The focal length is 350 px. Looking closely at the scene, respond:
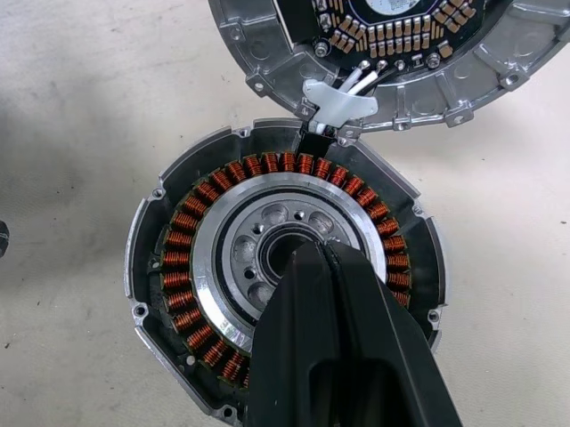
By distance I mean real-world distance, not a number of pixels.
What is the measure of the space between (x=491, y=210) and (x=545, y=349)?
0.185 feet

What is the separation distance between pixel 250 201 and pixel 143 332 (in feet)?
0.158

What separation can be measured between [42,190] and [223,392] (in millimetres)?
95

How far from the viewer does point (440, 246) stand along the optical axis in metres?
0.107

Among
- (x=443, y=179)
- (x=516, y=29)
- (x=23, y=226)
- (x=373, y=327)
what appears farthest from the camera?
(x=443, y=179)

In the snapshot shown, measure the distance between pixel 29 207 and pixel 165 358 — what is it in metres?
0.079

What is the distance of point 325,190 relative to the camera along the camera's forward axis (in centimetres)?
11.6

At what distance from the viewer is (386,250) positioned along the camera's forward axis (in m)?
0.113

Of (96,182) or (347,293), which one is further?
(96,182)

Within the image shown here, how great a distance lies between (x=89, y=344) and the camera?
10.8cm

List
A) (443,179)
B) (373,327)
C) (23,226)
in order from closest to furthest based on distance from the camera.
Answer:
(373,327), (23,226), (443,179)

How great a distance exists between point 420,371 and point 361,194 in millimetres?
71

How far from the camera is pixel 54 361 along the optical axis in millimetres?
105

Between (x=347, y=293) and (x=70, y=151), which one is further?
(x=70, y=151)

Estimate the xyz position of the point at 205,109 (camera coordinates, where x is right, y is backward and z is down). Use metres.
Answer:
(-0.033, -0.149, -0.045)

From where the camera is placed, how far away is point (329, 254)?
0.083m

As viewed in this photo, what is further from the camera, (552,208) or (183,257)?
(552,208)

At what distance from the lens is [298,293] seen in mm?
68

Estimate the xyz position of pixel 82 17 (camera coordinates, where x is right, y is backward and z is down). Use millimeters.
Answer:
(-92, -158, -91)

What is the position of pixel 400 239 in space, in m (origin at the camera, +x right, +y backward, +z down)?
(0.038, -0.115, 0.008)

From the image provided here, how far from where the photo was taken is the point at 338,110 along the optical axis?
0.110m

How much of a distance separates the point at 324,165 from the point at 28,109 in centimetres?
11.8

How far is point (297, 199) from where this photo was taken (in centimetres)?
11.3
